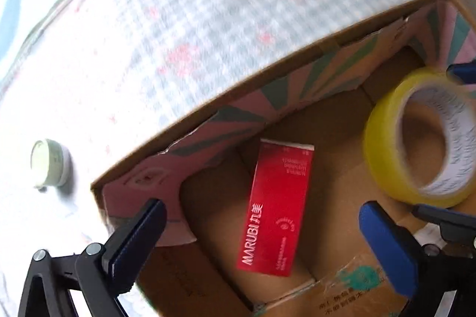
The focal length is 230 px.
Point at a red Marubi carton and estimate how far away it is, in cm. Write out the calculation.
Pixel: (275, 206)
Edge pixels: (248, 202), (304, 213)
Span in the image = √((304 - 248)² + (213 - 202)²) = 57 px
Actual span ≈ 4.1 cm
Distance from the camera = focal length · actual span / span in the image = 230 · 4.1 / 57 = 16.5 cm
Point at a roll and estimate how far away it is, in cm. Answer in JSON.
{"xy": [382, 146], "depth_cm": 14.9}
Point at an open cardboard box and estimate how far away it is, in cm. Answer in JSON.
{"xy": [264, 72], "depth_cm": 11.4}
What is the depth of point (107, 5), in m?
0.26
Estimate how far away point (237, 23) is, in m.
0.23
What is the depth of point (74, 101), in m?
0.24
